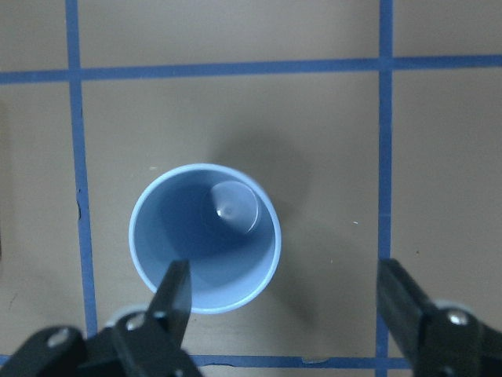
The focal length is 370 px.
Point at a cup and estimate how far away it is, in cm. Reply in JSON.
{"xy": [205, 214], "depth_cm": 28.9}
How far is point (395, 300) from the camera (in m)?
0.128
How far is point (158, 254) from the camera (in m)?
0.208
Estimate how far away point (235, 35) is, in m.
0.275
